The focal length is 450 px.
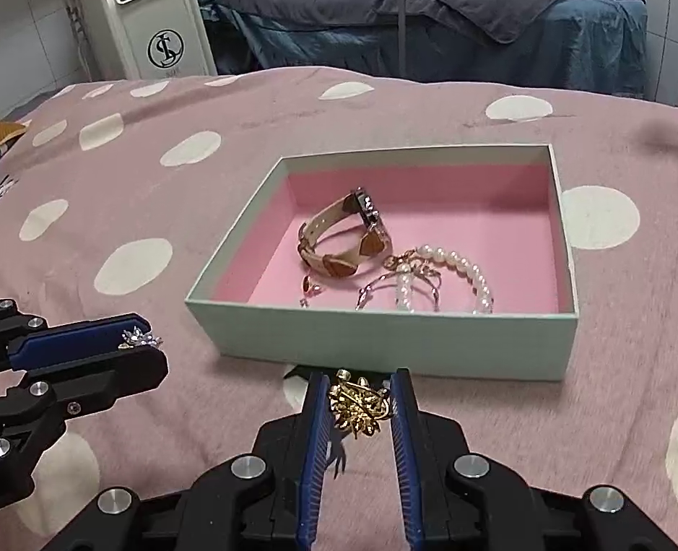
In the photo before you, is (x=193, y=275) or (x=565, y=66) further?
(x=565, y=66)

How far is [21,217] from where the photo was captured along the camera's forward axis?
1.426 feet

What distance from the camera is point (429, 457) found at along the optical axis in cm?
8.3

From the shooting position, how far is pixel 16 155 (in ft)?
1.95

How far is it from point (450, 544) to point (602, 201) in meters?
0.28

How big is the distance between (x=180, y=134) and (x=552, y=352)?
47.1 centimetres

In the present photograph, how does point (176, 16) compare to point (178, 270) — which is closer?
point (178, 270)

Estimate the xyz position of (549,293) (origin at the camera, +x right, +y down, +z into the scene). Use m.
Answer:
(0.119, 0.011, 0.232)

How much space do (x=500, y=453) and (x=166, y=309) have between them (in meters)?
0.23

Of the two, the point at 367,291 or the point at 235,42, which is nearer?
the point at 367,291

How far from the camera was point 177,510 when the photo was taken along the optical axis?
0.07 metres

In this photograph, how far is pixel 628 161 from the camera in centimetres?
29.3

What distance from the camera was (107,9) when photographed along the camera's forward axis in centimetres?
107.6

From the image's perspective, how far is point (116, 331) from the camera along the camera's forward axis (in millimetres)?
158

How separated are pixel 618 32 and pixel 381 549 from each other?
3.418 feet

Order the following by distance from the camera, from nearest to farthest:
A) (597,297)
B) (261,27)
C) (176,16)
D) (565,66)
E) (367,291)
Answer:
1. (597,297)
2. (367,291)
3. (565,66)
4. (176,16)
5. (261,27)

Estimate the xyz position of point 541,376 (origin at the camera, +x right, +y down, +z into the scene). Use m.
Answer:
(0.097, 0.049, 0.193)

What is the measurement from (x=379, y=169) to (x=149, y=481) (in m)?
0.25

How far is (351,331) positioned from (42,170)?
1.840 feet

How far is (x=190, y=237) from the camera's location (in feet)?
1.13

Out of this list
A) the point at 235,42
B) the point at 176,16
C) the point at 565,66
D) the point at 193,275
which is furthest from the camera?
the point at 235,42

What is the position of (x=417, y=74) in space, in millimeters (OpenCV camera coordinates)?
(167, -437, 881)

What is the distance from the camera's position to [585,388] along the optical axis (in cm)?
18.4
